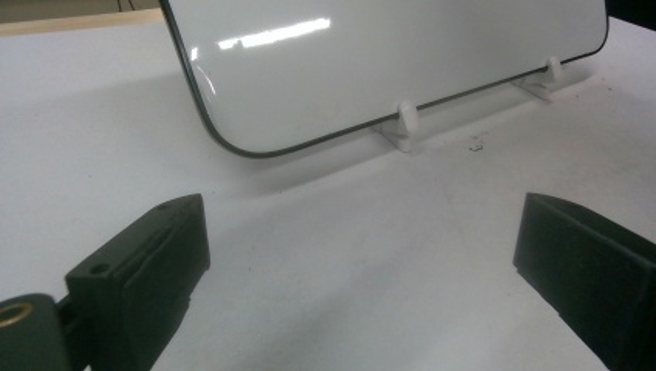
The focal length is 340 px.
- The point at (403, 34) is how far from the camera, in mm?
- Somewhere near 216 mm.
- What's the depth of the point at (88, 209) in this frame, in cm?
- Somewhere near 18.3 cm.
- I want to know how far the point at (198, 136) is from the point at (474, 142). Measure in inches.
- Straight line: 7.8 in.
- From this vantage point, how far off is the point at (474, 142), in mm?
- Somewhere near 251 mm.
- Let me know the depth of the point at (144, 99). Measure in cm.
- Close to 25.3 cm.
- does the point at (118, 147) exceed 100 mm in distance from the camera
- yes
